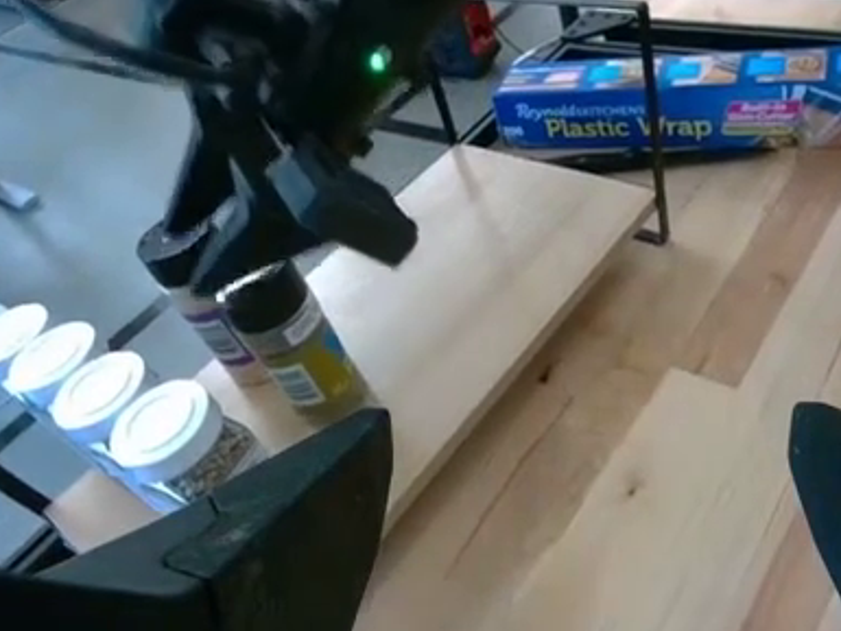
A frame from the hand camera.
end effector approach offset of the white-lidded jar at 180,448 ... 15.4 cm
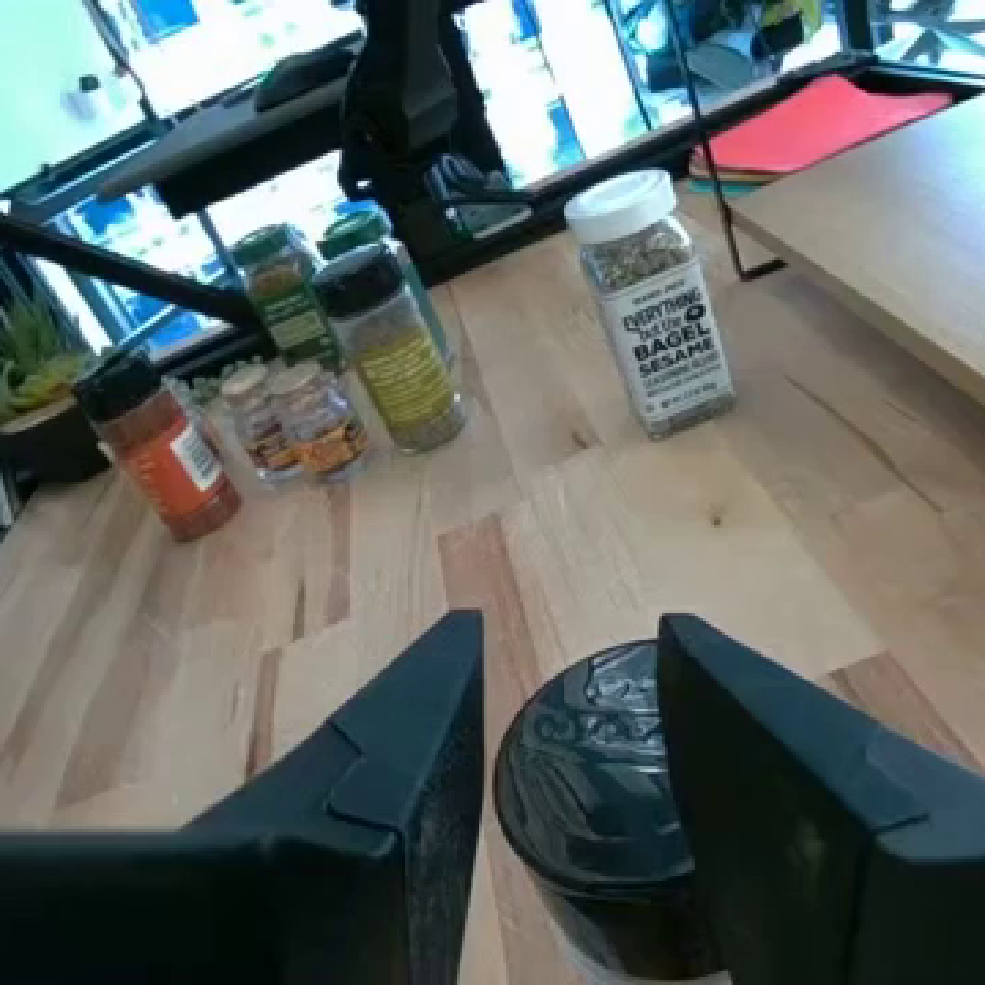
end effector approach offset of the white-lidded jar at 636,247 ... 27.2 cm
